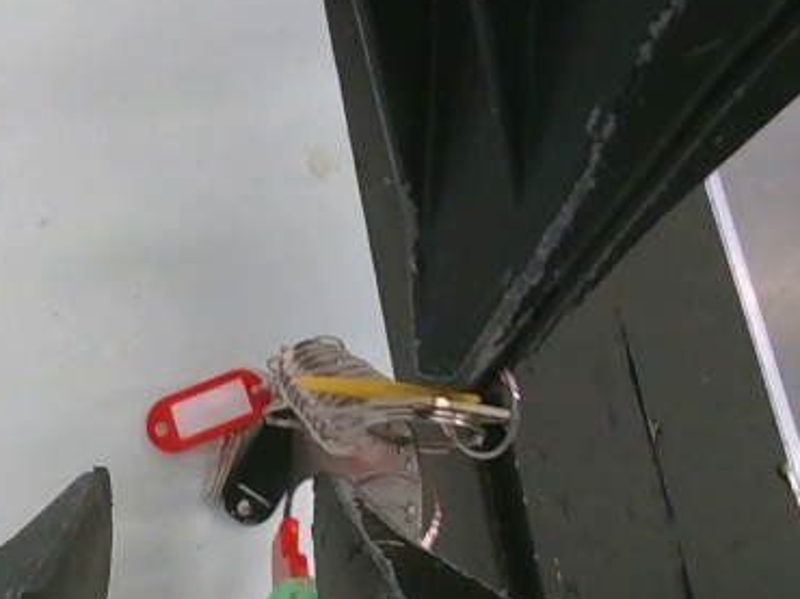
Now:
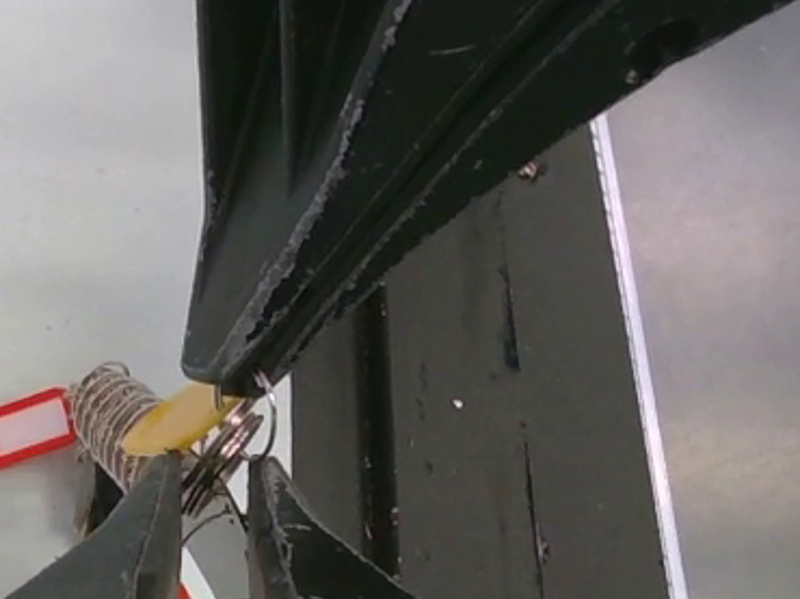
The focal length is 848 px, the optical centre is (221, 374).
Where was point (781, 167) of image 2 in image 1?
out of view
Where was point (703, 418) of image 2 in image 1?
[796, 271]
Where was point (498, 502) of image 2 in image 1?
[604, 392]
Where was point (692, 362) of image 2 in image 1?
[778, 215]
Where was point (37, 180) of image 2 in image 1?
[95, 150]
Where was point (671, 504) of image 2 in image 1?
[775, 364]
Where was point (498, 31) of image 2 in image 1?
moved
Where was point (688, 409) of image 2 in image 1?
[780, 265]
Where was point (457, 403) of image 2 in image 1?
hidden
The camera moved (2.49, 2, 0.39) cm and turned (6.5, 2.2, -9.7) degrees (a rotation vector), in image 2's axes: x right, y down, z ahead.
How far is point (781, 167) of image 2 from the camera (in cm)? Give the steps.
Same point in image 1: out of view, so can't triangulate
Estimated depth ≈ 45.0 cm
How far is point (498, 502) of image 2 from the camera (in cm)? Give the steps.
Same point in image 1: (604, 392)
Lens distortion: small
Without the rotation = (604, 392) rotated by (-6.5, -2.2, 9.7) degrees = (554, 549)
Disparity in x = 554 - 498 = 56 px
Pixels from centre = 554 - 221 = 333 px
Depth = (focal length · move right - pixels from centre · move ahead) / disparity = (848 · 2.49 - 333 · 0.39) / 56 = (2111.52 - 129.87) / 56 = 1981.65 / 56 = 35.4 cm
